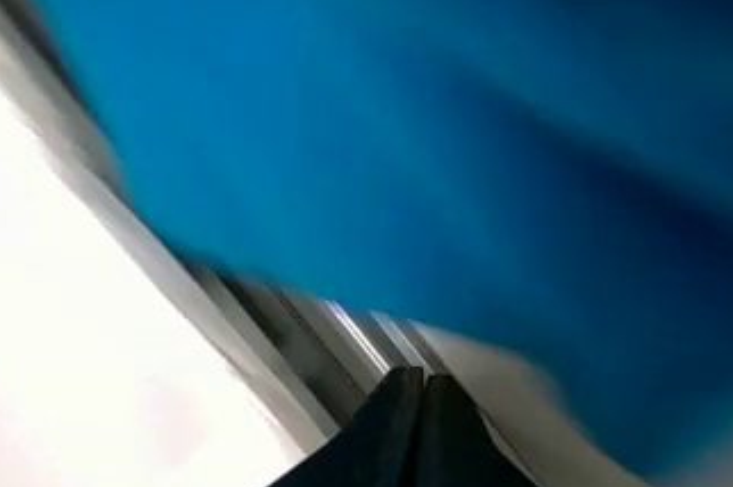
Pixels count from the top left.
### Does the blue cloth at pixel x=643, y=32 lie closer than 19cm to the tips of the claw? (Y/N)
Y

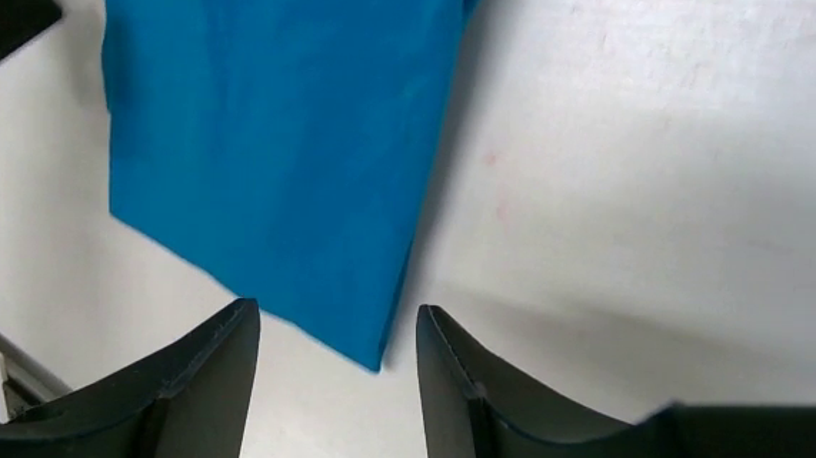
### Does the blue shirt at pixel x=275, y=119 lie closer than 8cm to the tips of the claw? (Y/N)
N

